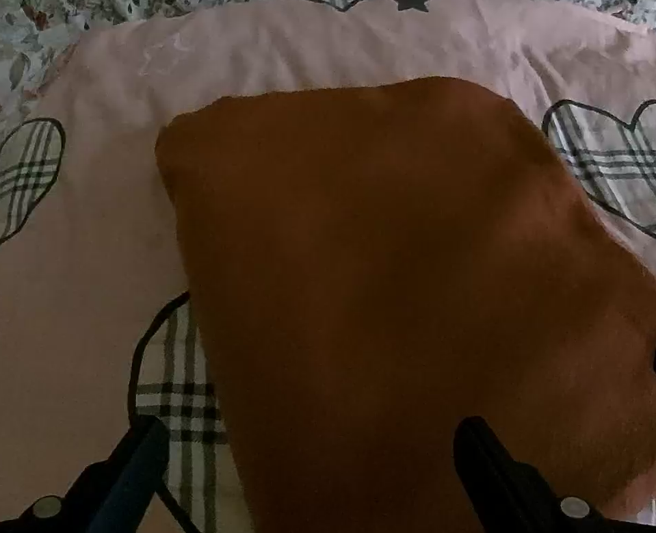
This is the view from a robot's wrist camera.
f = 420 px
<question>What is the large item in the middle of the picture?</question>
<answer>A brown-orange piece of cloth, possibly a folded garment</answer>
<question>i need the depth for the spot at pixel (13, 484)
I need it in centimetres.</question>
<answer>Approximately 16.8 cm.</answer>
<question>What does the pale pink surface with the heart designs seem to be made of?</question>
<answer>Fabric</answer>
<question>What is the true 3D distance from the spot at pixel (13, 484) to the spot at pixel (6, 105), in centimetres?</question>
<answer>Approximately 39.1 cm.</answer>
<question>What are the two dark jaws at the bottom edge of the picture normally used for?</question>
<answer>Gripping and picking things up</answer>
